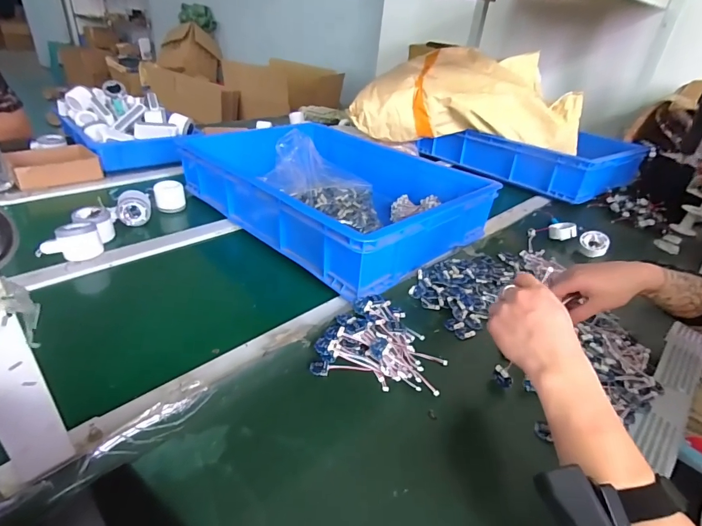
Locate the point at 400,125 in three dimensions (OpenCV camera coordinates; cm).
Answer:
(15.1, -41.7, 118.5)

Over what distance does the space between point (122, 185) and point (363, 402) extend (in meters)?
0.81

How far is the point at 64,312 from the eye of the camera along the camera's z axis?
648 millimetres

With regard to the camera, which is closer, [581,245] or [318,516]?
[318,516]

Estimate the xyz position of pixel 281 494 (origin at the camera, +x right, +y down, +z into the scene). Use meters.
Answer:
(-0.066, 0.221, 0.372)

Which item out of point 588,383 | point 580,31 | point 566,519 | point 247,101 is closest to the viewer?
point 566,519

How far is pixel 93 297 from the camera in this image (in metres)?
0.69

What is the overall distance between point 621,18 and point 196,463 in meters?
1.83

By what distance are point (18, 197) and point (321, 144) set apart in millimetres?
687

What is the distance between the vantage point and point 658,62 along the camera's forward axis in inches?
51.01

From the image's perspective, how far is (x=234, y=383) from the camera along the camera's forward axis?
0.46 meters

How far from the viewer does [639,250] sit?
1.03 m

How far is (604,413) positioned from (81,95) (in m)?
1.30

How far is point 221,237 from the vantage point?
817 millimetres

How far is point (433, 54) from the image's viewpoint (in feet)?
3.94

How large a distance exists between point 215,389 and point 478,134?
103.8 centimetres

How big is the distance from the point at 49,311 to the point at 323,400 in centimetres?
48.6

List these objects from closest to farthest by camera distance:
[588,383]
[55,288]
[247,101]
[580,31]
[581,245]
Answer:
[588,383]
[55,288]
[581,245]
[580,31]
[247,101]

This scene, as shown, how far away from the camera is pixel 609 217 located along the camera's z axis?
1036mm

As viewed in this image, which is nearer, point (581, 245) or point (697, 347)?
point (697, 347)

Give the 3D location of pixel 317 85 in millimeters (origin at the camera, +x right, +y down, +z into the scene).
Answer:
(-186, -987, 2176)

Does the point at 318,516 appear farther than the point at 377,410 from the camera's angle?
No

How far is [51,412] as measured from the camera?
0.33 metres
